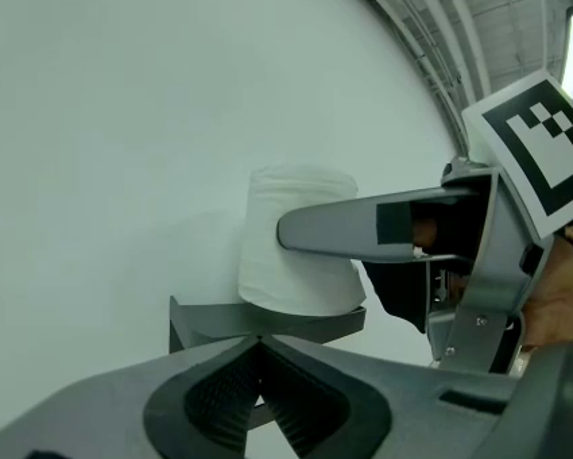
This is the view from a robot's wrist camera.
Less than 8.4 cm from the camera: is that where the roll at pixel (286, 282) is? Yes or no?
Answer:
No
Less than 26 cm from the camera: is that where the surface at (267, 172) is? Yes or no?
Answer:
Yes
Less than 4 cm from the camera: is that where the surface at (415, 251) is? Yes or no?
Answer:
No
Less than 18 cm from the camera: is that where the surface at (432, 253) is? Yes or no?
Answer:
Yes
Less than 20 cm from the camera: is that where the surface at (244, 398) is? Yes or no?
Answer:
Yes
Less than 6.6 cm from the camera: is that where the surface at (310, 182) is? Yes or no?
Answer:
No
